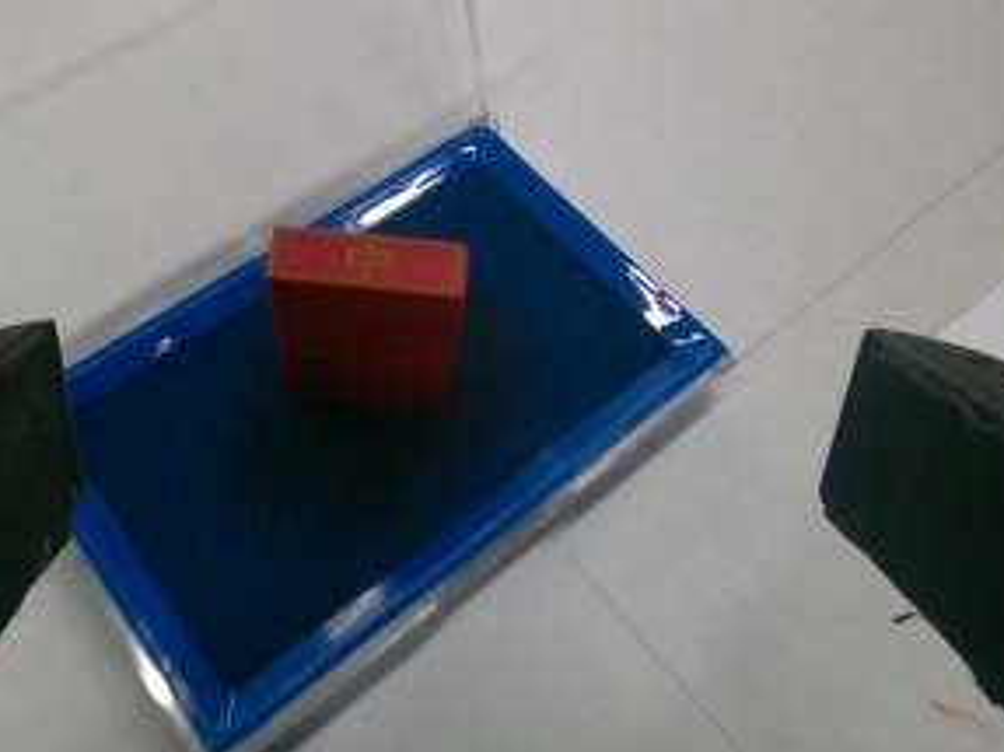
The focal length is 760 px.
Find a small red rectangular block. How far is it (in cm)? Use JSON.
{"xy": [365, 288], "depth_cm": 12.5}
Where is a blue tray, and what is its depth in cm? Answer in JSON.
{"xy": [288, 515], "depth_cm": 14.9}
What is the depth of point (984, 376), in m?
0.07
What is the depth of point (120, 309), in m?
0.18
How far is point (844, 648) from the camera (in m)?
0.15
